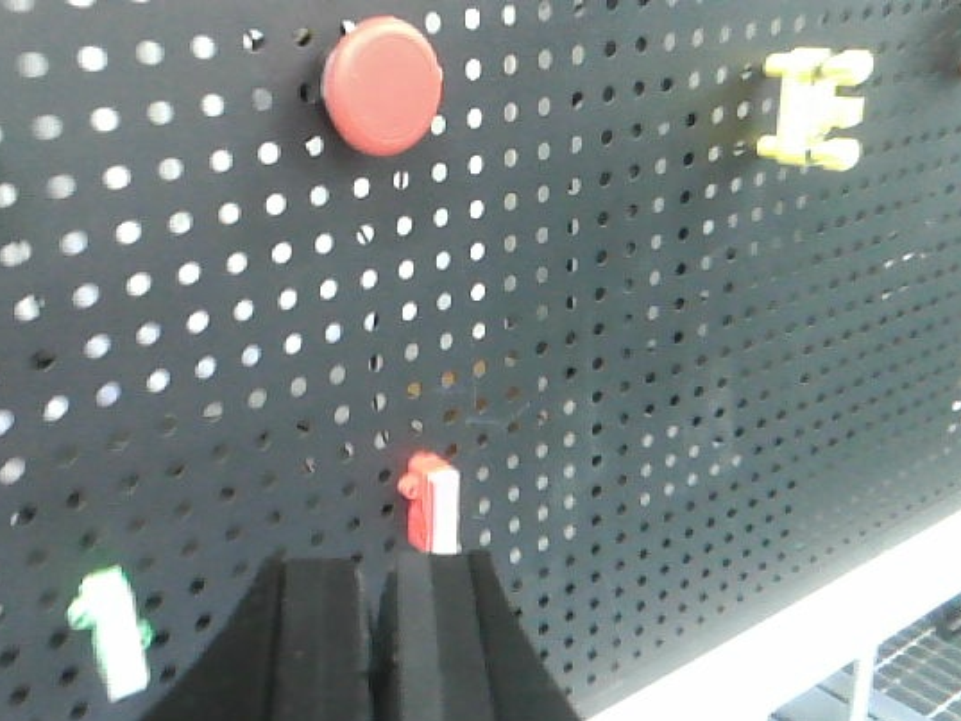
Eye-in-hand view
- If you stood behind the camera looking the way it points, which hand would be on the side of the yellow switch @ x=813, y=72: left or right?
- Right.
- Would a right-to-left scan of this photo reach the yellow switch @ x=813, y=72 before the red switch @ x=383, y=70?
- Yes.
